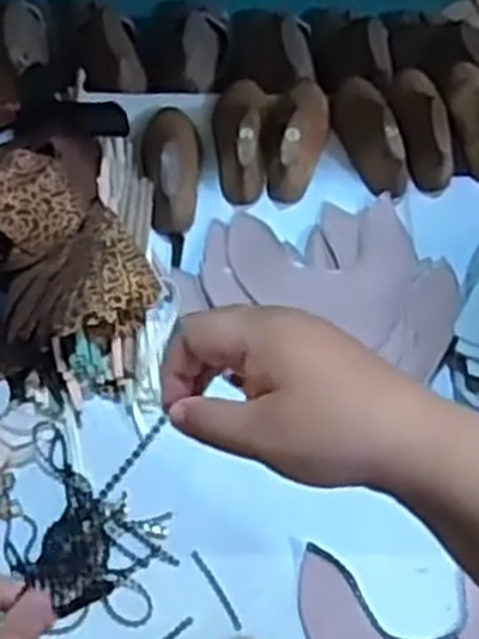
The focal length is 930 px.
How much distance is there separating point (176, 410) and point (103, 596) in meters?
0.29

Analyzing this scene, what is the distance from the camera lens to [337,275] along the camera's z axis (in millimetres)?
812

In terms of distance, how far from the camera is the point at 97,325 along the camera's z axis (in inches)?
28.50

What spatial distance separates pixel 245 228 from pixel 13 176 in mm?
206

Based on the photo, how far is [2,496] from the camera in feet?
2.27

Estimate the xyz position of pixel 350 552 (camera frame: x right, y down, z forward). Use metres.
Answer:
(0.083, 0.175, 0.685)

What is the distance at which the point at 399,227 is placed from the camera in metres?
0.85

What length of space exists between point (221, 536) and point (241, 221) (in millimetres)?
293

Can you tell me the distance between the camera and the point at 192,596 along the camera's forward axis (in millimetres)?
663

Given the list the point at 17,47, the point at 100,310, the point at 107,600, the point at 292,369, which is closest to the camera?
the point at 292,369

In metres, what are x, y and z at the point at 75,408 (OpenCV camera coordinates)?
(-0.130, 0.071, 0.729)

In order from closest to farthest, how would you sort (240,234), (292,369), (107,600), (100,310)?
1. (292,369)
2. (107,600)
3. (100,310)
4. (240,234)

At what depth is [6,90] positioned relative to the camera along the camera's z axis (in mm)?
908

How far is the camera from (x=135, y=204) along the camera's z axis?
31.77 inches

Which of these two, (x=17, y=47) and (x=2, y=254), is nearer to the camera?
(x=2, y=254)

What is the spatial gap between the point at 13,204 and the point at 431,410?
459mm

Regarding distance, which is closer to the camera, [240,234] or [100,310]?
[100,310]

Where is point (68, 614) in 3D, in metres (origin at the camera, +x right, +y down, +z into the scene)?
(-0.122, 0.210, 0.646)

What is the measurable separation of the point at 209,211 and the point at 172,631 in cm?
38.0

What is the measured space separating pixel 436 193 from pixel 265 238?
16.9 cm

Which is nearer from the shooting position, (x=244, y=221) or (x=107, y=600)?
(x=107, y=600)

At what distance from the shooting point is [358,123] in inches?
34.38

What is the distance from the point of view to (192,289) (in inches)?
31.57
